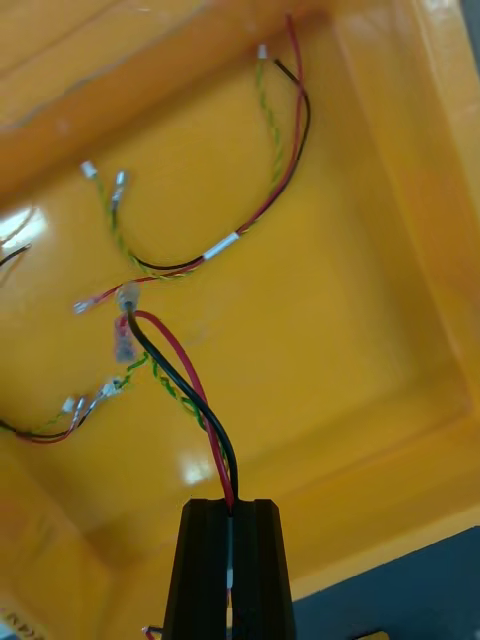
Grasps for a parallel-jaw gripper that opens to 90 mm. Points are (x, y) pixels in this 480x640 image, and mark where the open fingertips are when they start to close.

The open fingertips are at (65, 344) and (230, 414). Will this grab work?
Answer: Yes

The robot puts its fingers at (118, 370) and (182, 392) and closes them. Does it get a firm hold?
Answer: No

